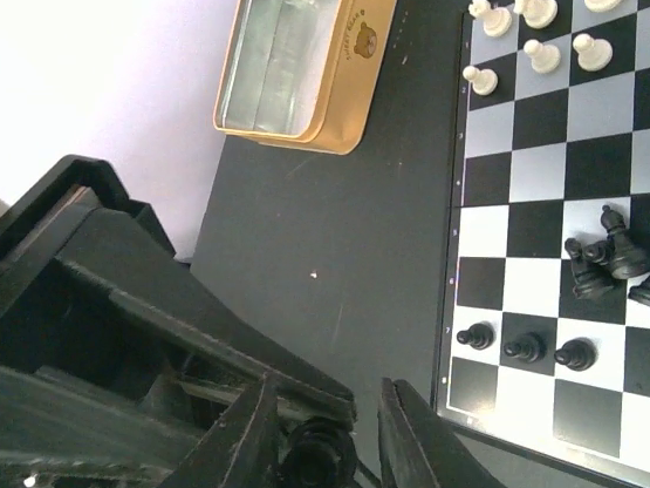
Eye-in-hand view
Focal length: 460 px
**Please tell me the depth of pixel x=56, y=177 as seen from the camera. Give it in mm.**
126 millimetres

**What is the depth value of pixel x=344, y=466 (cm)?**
9 centimetres

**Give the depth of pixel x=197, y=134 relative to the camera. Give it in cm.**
65 centimetres

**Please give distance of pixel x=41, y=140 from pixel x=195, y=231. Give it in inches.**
9 inches

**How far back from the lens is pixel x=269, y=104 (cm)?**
52 centimetres

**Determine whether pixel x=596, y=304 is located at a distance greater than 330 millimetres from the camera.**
nope

